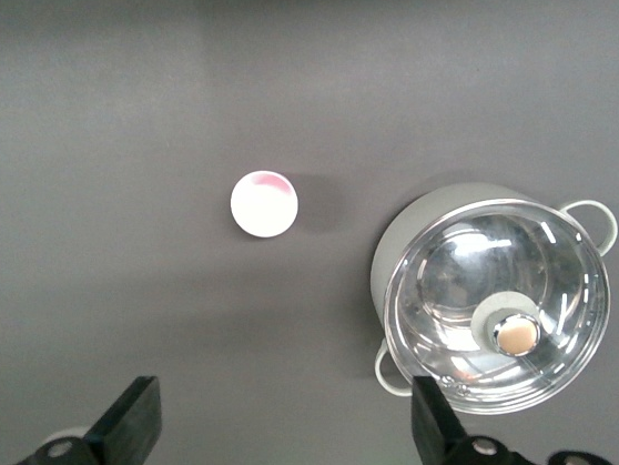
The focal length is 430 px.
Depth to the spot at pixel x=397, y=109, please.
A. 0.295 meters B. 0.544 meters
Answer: B
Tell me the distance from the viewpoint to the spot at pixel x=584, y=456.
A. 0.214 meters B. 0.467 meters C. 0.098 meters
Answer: C
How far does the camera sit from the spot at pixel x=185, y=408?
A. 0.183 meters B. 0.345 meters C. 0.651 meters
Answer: C
